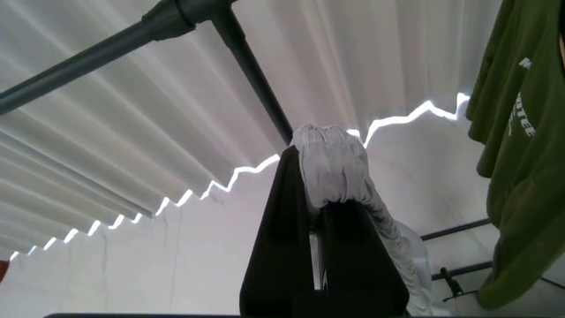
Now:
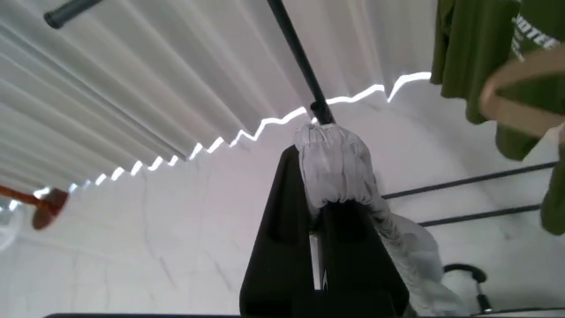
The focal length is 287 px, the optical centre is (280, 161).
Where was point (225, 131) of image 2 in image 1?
[194, 183]
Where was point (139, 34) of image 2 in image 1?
[93, 90]
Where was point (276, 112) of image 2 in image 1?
[249, 160]
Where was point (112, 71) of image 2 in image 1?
[63, 129]
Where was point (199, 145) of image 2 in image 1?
[166, 199]
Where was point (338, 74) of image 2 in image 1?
[312, 121]
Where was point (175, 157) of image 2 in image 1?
[139, 215]
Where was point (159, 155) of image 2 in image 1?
[120, 213]
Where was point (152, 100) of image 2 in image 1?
[111, 157]
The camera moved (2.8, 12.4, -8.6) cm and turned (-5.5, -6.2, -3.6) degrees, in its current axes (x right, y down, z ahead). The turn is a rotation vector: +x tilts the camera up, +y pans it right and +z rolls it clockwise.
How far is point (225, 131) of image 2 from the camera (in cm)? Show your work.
In image 1: (194, 183)
Lens distortion: small
Without the rotation = (194, 183) rotated by (5.5, 6.2, 3.6) degrees = (227, 151)
Shift in y = 151 - 131 = 20 px
Pixels from centre = 151 - 161 = -10 px
Depth = (focal length * move down - pixels from centre * move ahead) / shift = (287 * 12.4 - (-10) * (-8.6)) / 20 = (3558.8 - 86) / 20 = 3472.8 / 20 = 173.6 cm
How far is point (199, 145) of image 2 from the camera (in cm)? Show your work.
In image 1: (166, 199)
Lens distortion: small
Without the rotation = (166, 199) rotated by (5.5, 6.2, 3.6) degrees = (200, 164)
Shift in y = 164 - 145 = 19 px
Pixels from centre = 164 - 161 = 3 px
Depth = (focal length * move down - pixels from centre * move ahead) / shift = (287 * 12.4 - 3 * (-8.6)) / 19 = (3558.8 - (-25.8)) / 19 = 3584.6 / 19 = 188.7 cm
